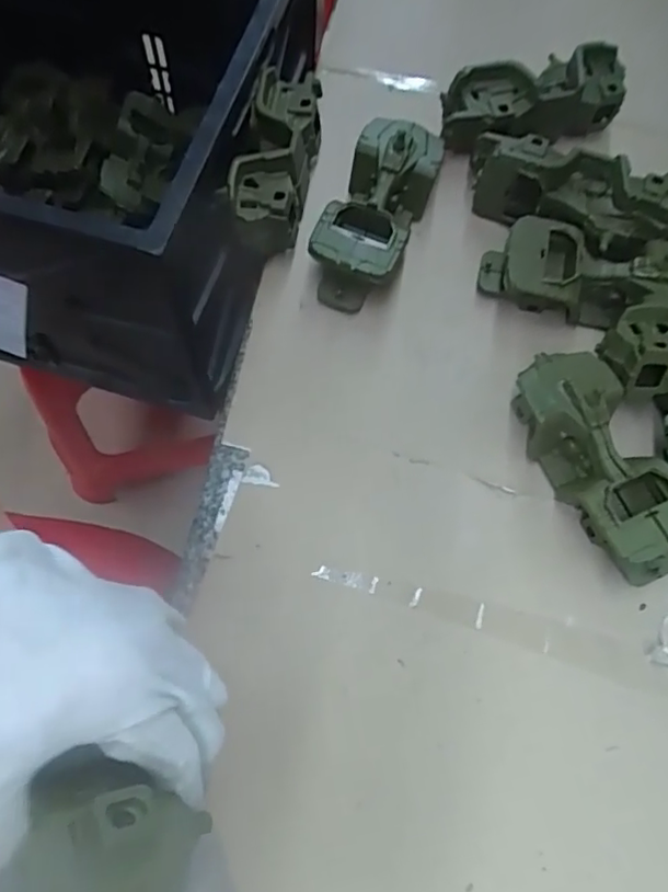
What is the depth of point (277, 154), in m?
0.564
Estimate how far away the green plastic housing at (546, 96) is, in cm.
63.3
